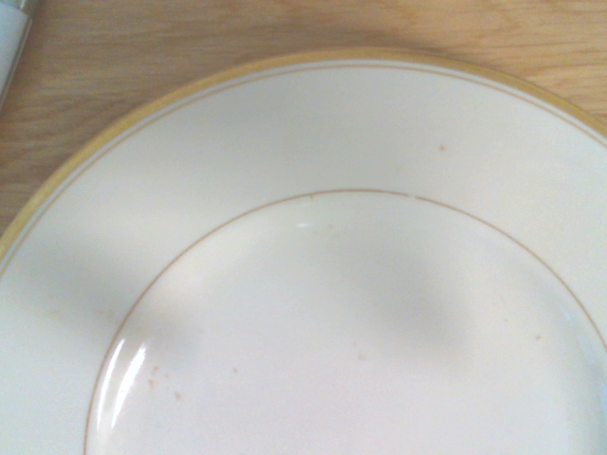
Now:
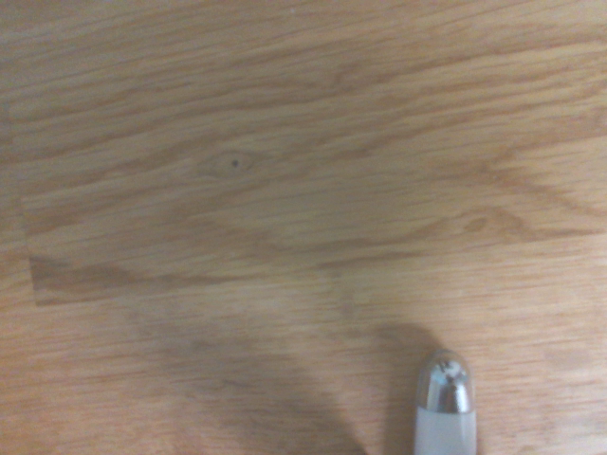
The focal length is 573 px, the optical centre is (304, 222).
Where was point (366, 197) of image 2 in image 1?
out of view
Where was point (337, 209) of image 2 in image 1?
out of view
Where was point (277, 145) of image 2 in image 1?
out of view
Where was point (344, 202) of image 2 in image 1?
out of view
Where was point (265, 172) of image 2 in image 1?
out of view
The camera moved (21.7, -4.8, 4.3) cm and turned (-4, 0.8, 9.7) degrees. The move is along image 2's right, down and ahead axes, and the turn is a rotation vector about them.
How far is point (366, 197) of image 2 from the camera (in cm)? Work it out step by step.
In image 1: out of view, so can't triangulate
Depth by eye ≈ 15.3 cm
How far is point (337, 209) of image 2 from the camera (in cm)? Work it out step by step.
In image 1: out of view, so can't triangulate
Depth by eye ≈ 15.3 cm
